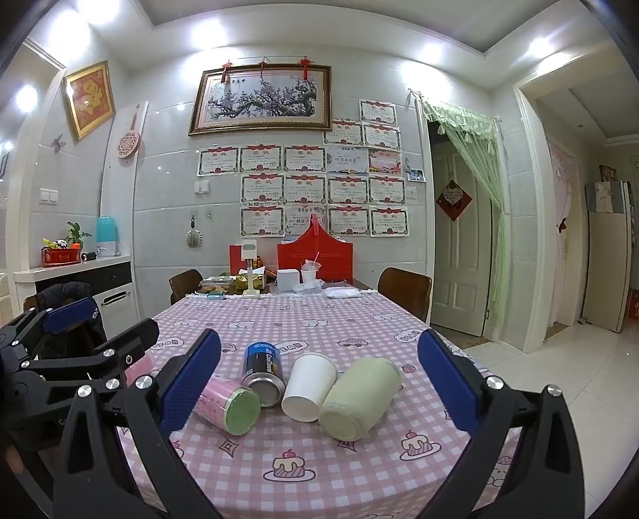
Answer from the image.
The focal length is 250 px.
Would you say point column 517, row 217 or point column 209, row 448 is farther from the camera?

Point column 517, row 217

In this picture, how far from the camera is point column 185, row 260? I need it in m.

Approximately 1.43 m

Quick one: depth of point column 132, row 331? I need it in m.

Approximately 0.11 m

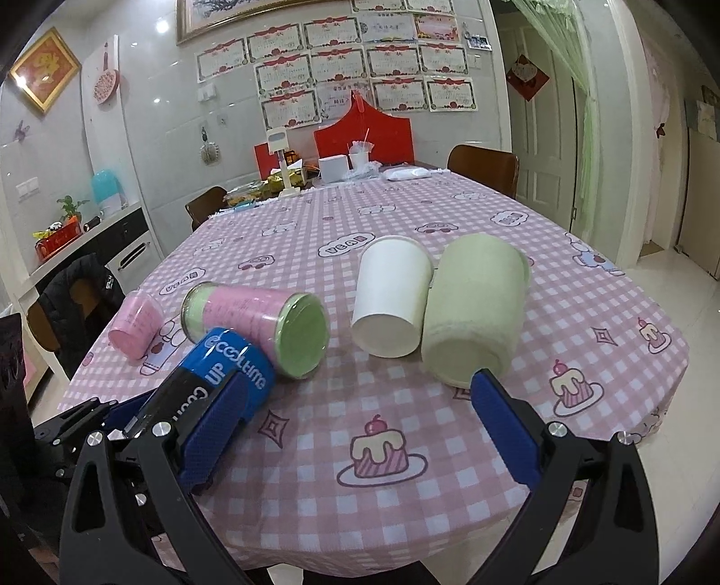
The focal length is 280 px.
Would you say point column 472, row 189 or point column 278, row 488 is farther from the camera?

Point column 472, row 189

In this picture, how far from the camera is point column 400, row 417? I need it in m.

Approximately 0.17 m

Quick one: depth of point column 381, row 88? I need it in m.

Approximately 1.07 m

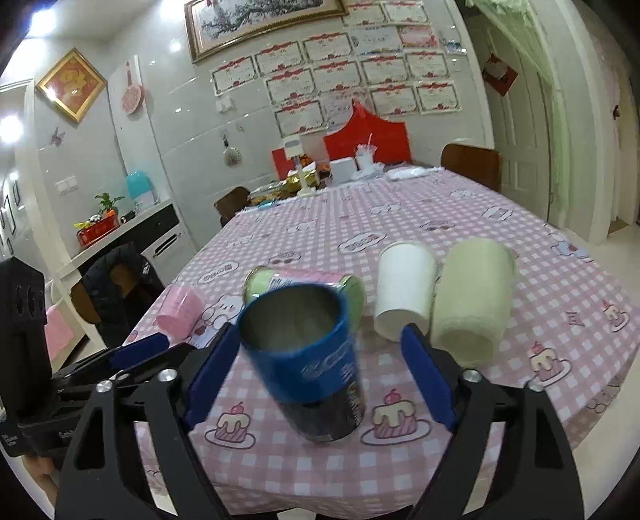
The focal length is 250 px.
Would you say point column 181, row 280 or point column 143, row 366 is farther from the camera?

Point column 181, row 280

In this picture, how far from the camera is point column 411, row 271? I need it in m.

Approximately 0.23 m

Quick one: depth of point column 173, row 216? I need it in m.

Approximately 1.42 m

